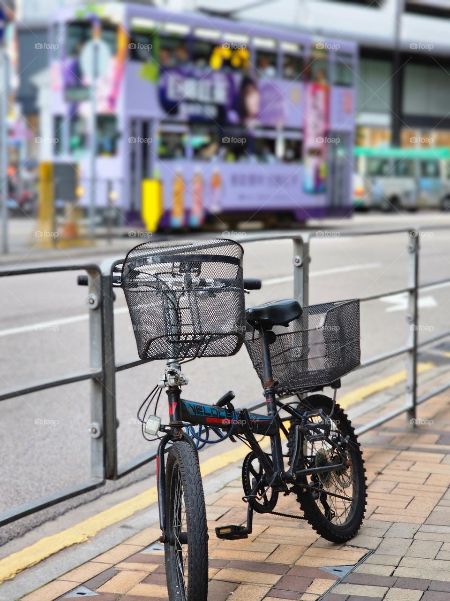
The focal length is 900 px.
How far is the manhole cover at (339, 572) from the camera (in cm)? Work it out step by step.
Edges: (319, 569), (354, 567)
True size ~ 12.8 cm
Apparent size = sqrt((354 - 319)**2 + (569 - 567)**2) = 35 px
Depth = focal length * true size / apparent size = 900 * 12.8 / 35 = 329.1 cm
